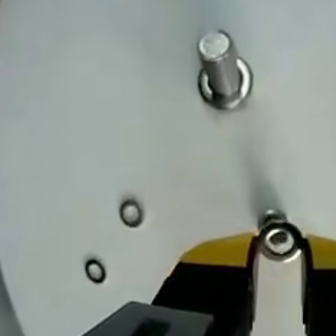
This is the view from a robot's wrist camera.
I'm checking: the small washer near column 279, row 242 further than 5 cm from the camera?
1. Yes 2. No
1
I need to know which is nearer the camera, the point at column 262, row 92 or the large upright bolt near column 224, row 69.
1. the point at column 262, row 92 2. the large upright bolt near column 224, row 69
2
